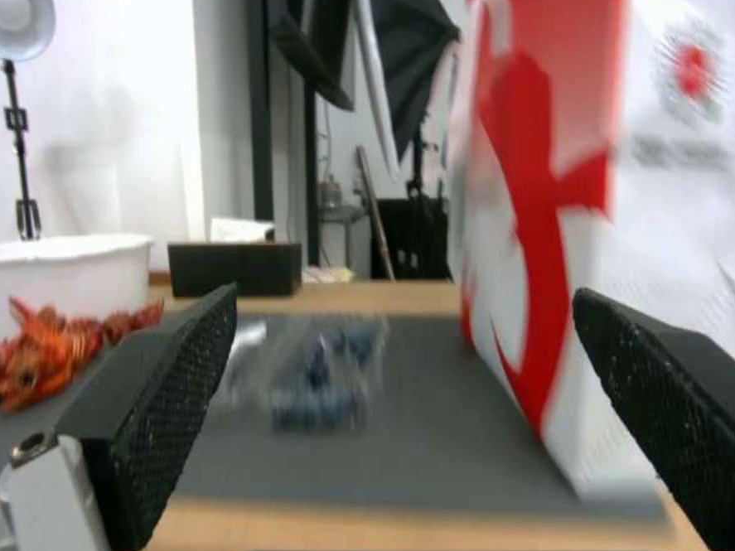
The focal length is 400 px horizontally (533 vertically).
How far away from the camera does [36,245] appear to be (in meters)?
0.64

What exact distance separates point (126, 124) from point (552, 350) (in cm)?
95.0

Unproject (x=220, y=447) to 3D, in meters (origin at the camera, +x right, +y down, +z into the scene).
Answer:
(-0.111, 0.098, 0.303)

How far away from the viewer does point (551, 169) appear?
10.20 inches

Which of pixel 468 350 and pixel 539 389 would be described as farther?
pixel 468 350

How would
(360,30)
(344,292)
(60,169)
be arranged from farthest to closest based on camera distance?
1. (360,30)
2. (60,169)
3. (344,292)

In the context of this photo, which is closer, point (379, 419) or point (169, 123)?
point (379, 419)

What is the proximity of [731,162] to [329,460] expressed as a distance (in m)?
0.28

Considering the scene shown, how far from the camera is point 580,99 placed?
9.24 inches

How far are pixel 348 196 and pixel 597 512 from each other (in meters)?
2.50

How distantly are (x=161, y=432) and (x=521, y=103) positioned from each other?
280mm

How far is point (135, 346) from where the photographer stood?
87mm

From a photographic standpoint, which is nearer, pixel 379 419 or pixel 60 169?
pixel 379 419

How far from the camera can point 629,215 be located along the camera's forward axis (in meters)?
0.22

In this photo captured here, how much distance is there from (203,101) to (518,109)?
787 millimetres

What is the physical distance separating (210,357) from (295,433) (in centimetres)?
23.2

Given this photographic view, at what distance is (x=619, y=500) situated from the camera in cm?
24.0

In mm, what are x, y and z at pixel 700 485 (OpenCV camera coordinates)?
(62, 29, 73)

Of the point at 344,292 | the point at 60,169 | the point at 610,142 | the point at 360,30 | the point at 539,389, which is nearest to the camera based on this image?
the point at 610,142

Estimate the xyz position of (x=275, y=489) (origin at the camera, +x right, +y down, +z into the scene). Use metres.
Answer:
(-0.060, 0.104, 0.260)

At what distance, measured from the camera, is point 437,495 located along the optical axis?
0.25 m

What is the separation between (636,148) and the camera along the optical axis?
22.1cm

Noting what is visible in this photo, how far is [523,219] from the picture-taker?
0.966 feet
